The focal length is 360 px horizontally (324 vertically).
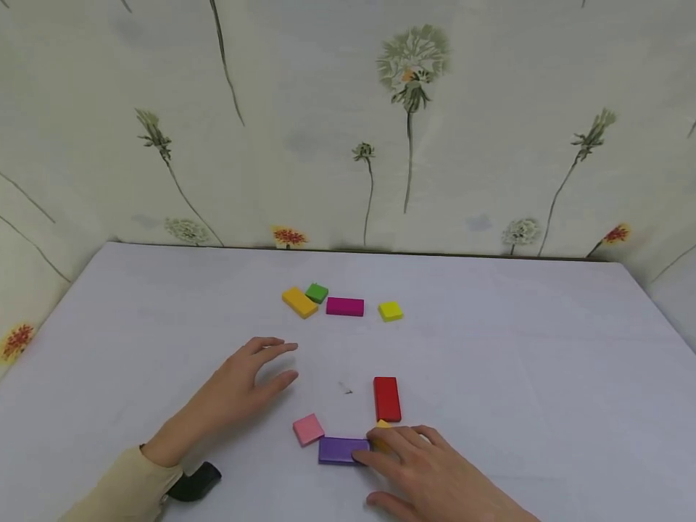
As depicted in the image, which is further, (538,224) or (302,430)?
(538,224)

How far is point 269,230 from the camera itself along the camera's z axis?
2.115 ft

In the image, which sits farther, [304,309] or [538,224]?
[538,224]

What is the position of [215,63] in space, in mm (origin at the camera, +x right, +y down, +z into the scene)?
(-161, -265, 429)

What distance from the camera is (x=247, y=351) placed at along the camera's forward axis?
43.9 centimetres

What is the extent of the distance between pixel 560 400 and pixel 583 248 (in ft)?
1.161

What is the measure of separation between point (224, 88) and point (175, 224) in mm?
288

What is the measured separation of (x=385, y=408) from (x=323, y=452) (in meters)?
0.097

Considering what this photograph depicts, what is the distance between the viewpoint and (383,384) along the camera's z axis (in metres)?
0.489

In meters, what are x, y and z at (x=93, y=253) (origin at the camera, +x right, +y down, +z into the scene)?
(-0.454, -0.015, 0.621)

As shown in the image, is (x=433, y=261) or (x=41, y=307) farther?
(x=433, y=261)

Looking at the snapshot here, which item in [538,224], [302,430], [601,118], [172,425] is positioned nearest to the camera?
[172,425]

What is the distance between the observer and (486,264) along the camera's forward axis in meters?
0.721

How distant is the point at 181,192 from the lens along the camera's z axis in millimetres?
567

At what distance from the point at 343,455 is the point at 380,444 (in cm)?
5.2

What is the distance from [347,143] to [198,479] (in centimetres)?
49.9

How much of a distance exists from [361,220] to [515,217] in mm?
269

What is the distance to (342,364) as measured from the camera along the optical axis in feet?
1.680

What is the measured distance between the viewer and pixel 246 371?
0.406 meters

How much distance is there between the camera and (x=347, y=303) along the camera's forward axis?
583mm

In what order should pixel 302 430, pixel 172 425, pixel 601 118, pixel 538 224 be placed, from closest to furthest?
1. pixel 172 425
2. pixel 302 430
3. pixel 601 118
4. pixel 538 224

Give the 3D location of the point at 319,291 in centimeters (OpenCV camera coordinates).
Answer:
(-4.7, 5.7, 59.2)

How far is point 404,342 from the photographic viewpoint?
545 mm
